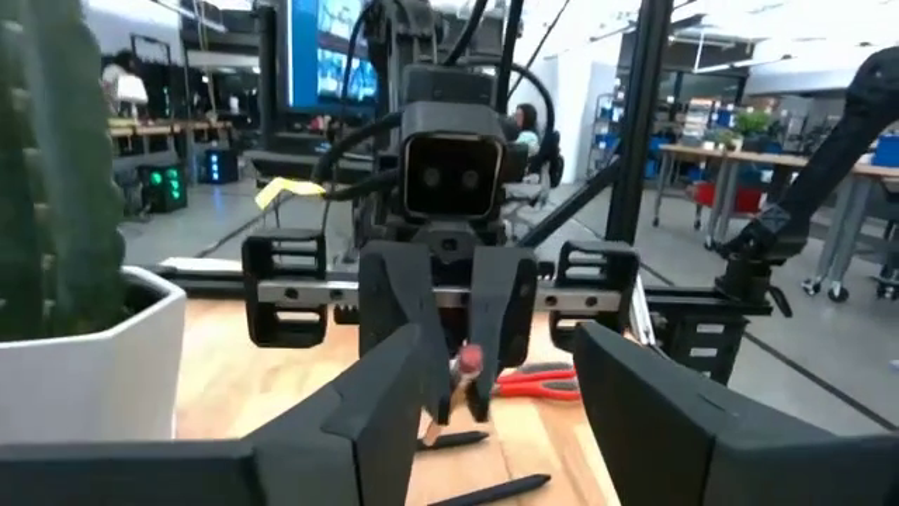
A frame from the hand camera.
How far does the hand need to go straight ahead to be even with the scissors? A rough figure will do. -> 0.32 m.
Up or down, going by the wrist camera, to point the end effector at the scissors? -> Down.
Left of the end effector or right of it, where's the scissors? -> Right.
